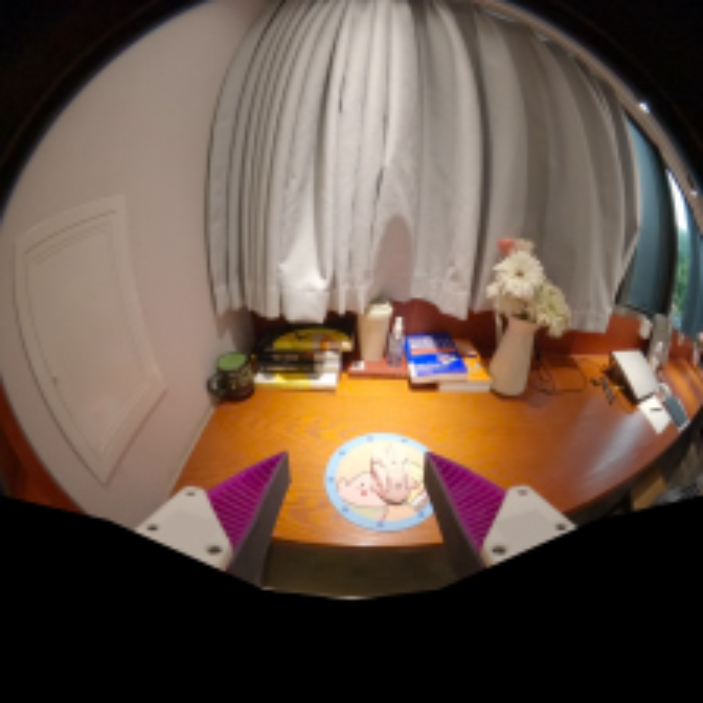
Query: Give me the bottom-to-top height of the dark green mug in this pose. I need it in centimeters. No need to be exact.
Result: 10
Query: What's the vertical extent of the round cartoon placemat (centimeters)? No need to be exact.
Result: 5
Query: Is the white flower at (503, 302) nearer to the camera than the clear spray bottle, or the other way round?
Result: white flower
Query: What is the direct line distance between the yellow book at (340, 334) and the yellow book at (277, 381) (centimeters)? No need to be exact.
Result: 21
